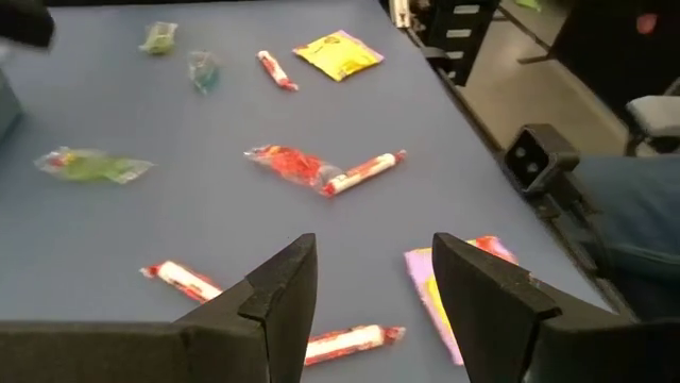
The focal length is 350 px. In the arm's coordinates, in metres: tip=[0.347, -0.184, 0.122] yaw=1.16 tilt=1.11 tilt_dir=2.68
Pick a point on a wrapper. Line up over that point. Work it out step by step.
Wrapper: at (71, 164)
Going straight down, the gripper lands at: (340, 373)
Gap right in the image ≈ -0.218 m
Gap up in the image ≈ 0.145 m
Image right, in the arm's axes = (cos(yaw), sin(yaw)) = (cos(1.16), sin(1.16)) = (0.399, 0.917)
Image up, in the arm's axes = (-sin(yaw), cos(yaw)) = (-0.917, 0.399)
Move = gap right · image right + gap up · image up = -0.218 · (0.399, 0.917) + 0.145 · (-0.917, 0.399) = (-0.220, -0.142) m
New position = tip + move = (0.347, -0.184) + (-0.220, -0.142) = (0.127, -0.326) m
Distance to move = √((-0.220)² + (-0.142)²) = 0.262 m
Lined up before the move (within 0.02 m)? 0.262 ≥ 0.02, so no
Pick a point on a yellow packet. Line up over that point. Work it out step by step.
Yellow packet: at (336, 53)
Going straight down, the gripper lands at: (340, 373)
Gap right in the image ≈ -0.008 m
Gap up in the image ≈ 0.353 m
Image right, in the arm's axes = (cos(yaw), sin(yaw)) = (cos(1.16), sin(1.16)) = (0.399, 0.917)
Image up, in the arm's axes = (-sin(yaw), cos(yaw)) = (-0.917, 0.399)
Move = gap right · image right + gap up · image up = -0.008 · (0.399, 0.917) + 0.353 · (-0.917, 0.399) = (-0.327, 0.134) m
New position = tip + move = (0.347, -0.184) + (-0.327, 0.134) = (0.020, -0.050) m
Distance to move = √((-0.327)² + 0.134²) = 0.353 m
Lined up before the move (within 0.02 m)? 0.353 ≥ 0.02, so no
